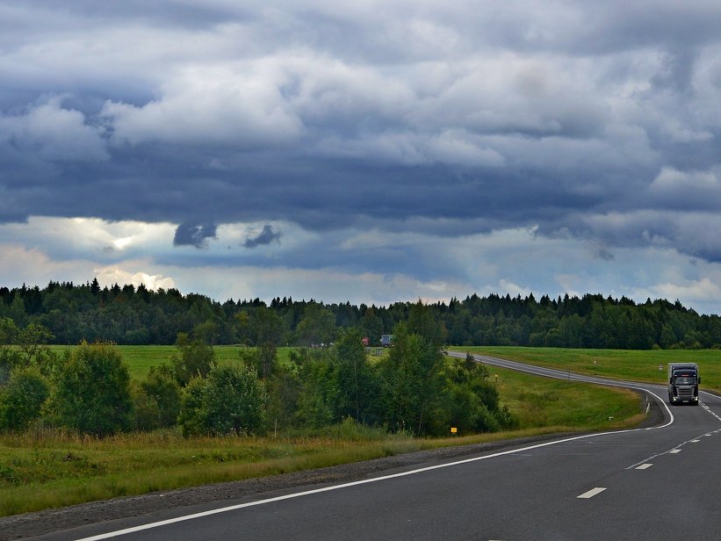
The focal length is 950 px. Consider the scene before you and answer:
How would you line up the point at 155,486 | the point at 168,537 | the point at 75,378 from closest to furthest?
the point at 168,537 → the point at 155,486 → the point at 75,378

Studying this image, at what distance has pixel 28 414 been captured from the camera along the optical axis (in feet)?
219

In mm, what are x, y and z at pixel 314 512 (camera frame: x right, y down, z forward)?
(-626, 3317, 13039)

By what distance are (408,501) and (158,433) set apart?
115 ft

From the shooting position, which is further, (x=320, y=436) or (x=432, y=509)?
(x=320, y=436)

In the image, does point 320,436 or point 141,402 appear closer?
point 320,436

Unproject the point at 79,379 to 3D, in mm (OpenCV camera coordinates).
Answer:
(-19583, 7619, 66481)

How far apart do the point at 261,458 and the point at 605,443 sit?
12.2 meters

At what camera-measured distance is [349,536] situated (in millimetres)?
10947

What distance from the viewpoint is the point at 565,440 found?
33.7 m

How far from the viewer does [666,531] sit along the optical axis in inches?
456

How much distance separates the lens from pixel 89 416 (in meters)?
66.2

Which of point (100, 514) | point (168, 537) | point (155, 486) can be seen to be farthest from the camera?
point (155, 486)

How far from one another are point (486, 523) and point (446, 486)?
4.76 m

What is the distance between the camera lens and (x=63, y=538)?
10.6 metres

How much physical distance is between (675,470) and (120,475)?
11.7 m

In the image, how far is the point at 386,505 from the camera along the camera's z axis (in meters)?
13.9

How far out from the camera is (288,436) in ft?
138

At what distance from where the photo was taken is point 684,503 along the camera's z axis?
14.4 metres

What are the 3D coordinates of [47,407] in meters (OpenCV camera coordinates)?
(-21.23, 9.27, 64.81)

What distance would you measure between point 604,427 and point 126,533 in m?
46.8

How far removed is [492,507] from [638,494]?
129 inches
